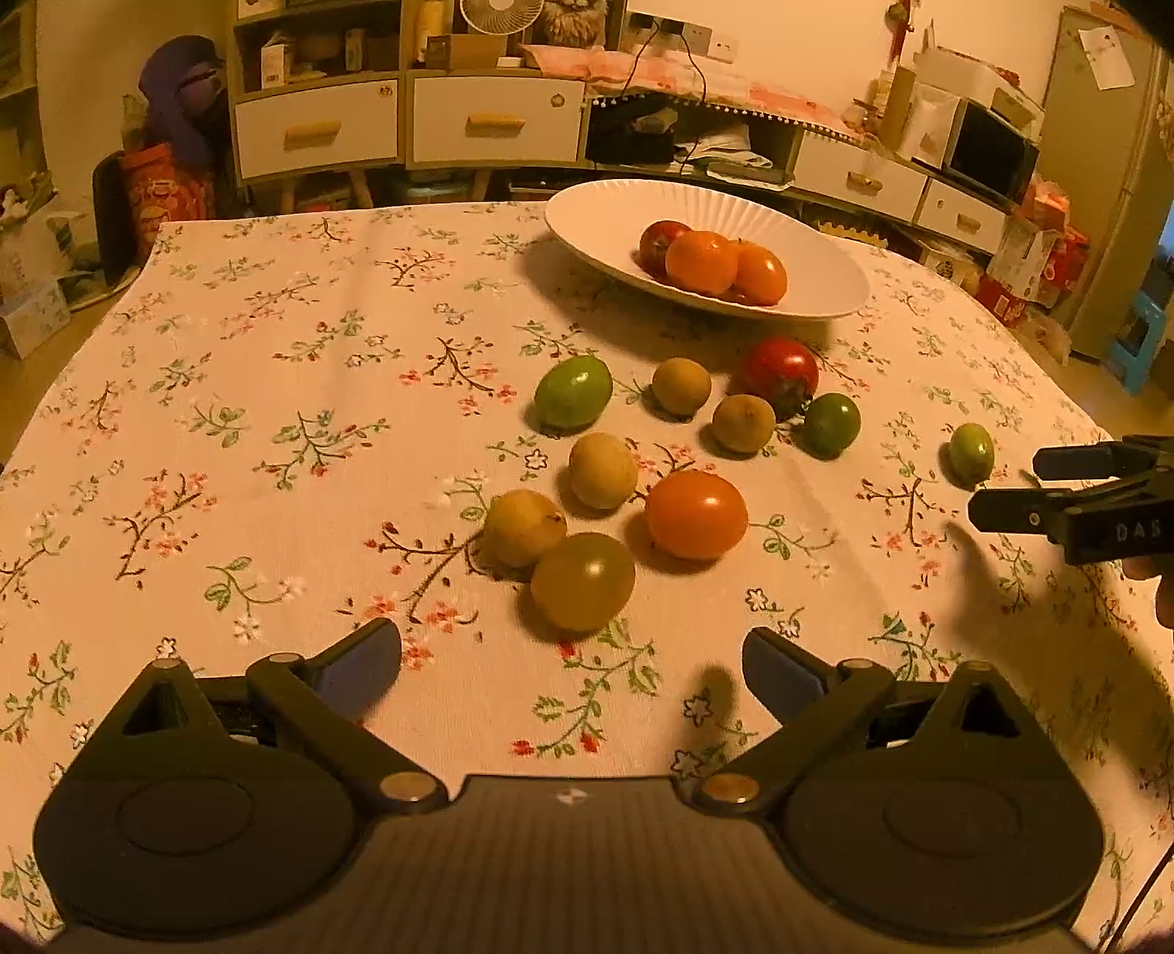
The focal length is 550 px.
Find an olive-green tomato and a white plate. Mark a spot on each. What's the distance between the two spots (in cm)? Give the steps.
Olive-green tomato: pixel (572, 395), depth: about 21.7 cm
White plate: pixel (601, 220), depth: about 33.7 cm
Gap across the image: about 15.0 cm
Depth gap = 33.7 - 21.7 = 12.0 cm
Straight-line distance = sqrt(gap across the image^2 + depth gap^2) = sqrt(15.0^2 + 12.0^2) = 19.2 cm
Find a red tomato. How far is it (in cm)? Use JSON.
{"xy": [780, 369], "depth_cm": 23.3}
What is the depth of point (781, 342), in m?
0.240
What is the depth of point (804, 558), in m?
0.195
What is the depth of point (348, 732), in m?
0.070
